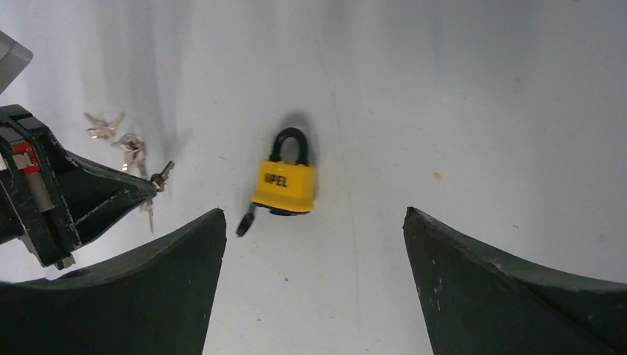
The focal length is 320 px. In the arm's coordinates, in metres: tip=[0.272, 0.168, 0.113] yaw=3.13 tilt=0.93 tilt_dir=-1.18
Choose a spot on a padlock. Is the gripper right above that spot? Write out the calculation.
Padlock: pixel (286, 180)
Where the gripper would land: (378, 194)
Gap right in the picture ≈ -0.061 m
Gap up in the picture ≈ 0.010 m
Picture right, in the arm's axes = (cos(yaw), sin(yaw)) = (cos(3.13), sin(3.13)) = (-1.000, 0.012)
Picture up, in the arm's axes = (-sin(yaw), cos(yaw)) = (-0.012, -1.000)
Move = gap right · picture right + gap up · picture up = -0.061 · (-1.000, 0.012) + 0.010 · (-0.012, -1.000) = (0.061, -0.011) m
New position = tip + move = (0.272, 0.168) + (0.061, -0.011) = (0.333, 0.157) m
Length of the move = √(0.061² + (-0.011)²) = 0.062 m
Lined up (within 0.02 m)? 0.062 ≥ 0.02, so no
